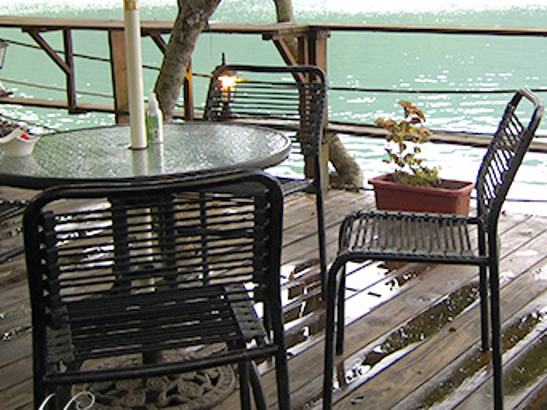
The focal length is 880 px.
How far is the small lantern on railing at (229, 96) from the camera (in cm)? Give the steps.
Endpoints: (229, 70), (224, 117)
True size ≈ 16.8 cm
Size in pixels = √((229 − 224)² + (117 − 70)²) = 47 px
Depth = focal length × true size / size in pixels = 880 × 16.8 / 47 = 314.6 cm
